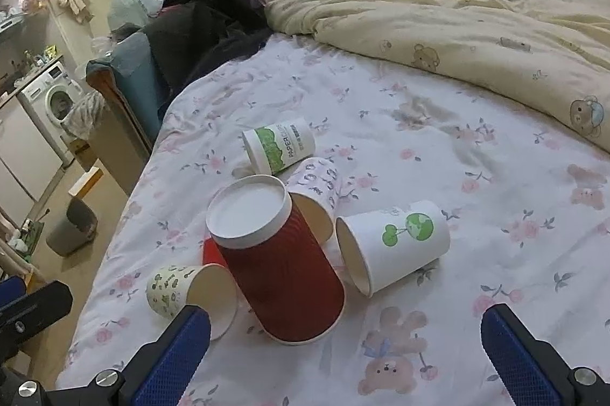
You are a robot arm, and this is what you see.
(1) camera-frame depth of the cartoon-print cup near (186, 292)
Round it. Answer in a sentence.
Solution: Measured from the camera, the cartoon-print cup near (186, 292) is 25 centimeters away.
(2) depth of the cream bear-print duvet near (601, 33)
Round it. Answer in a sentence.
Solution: Measured from the camera, the cream bear-print duvet near (601, 33) is 40 centimeters away.
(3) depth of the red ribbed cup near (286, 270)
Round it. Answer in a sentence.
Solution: Measured from the camera, the red ribbed cup near (286, 270) is 22 centimeters away.
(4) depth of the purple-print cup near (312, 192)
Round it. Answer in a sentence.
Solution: Measured from the camera, the purple-print cup near (312, 192) is 30 centimeters away.
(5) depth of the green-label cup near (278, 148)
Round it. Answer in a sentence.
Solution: Measured from the camera, the green-label cup near (278, 148) is 40 centimeters away.
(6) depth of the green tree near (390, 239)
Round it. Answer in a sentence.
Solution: Measured from the camera, the green tree near (390, 239) is 25 centimeters away.
